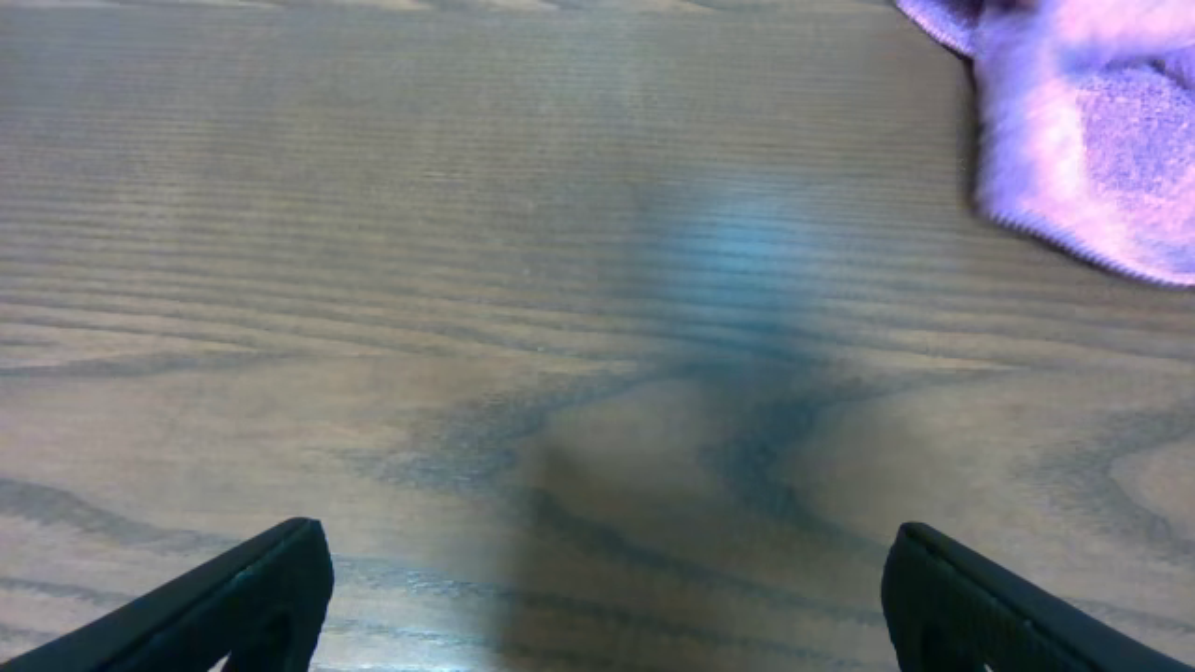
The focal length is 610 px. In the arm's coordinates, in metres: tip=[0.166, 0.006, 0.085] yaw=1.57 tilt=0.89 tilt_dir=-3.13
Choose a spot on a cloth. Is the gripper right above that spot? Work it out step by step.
Cloth: at (1102, 112)
Going straight down, the gripper lands at: (602, 584)
Gap right in the picture ≈ 0.209 m
Gap up in the picture ≈ 0.184 m
Picture right, in the arm's axes = (cos(yaw), sin(yaw)) = (cos(1.57), sin(1.57)) = (0.001, 1.000)
Picture up, in the arm's axes = (-sin(yaw), cos(yaw)) = (-1.000, 0.001)
Move = gap right × picture right + gap up × picture up = 0.209 × (0.001, 1.000) + 0.184 × (-1.000, 0.001) = (-0.184, 0.209) m
Goal = tip + move = (0.166, 0.006) + (-0.184, 0.209) = (-0.018, 0.215) m
Distance to move = √((-0.184)² + 0.209²) = 0.278 m
Lined up (within 0.02 m)? 0.278 ≥ 0.02, so no
